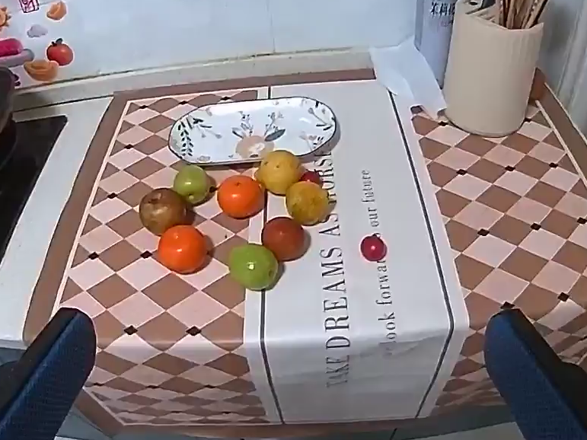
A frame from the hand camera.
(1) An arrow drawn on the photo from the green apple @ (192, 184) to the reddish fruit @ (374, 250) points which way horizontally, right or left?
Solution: right
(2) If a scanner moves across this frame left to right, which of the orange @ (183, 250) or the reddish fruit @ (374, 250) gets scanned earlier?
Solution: the orange
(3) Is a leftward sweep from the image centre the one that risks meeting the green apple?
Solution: yes
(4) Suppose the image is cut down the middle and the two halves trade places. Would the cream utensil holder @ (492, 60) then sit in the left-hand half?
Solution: yes
